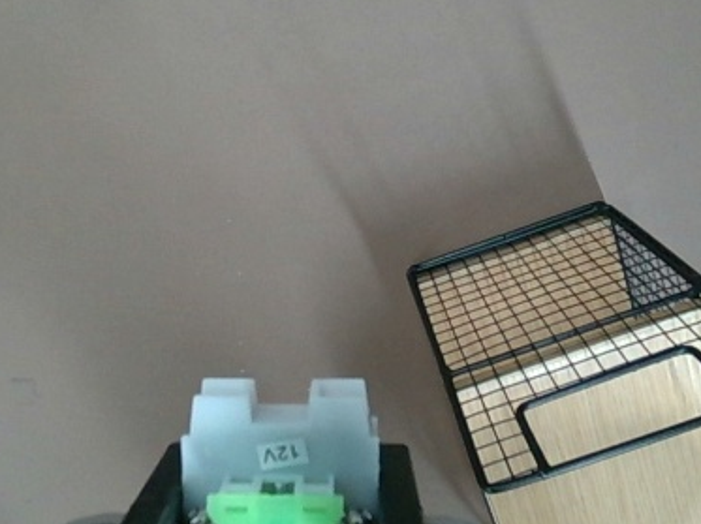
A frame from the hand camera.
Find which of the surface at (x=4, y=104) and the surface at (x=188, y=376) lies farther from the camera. surface at (x=188, y=376)
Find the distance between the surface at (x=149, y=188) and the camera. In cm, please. 52.8
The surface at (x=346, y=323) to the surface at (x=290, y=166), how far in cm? 13.5
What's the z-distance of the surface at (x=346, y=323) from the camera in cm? 57.8
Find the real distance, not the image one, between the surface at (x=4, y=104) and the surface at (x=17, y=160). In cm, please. 4.1
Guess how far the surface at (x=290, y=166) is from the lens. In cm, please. 52.8
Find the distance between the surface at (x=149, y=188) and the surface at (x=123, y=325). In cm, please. 11.5
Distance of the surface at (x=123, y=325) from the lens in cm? 56.8
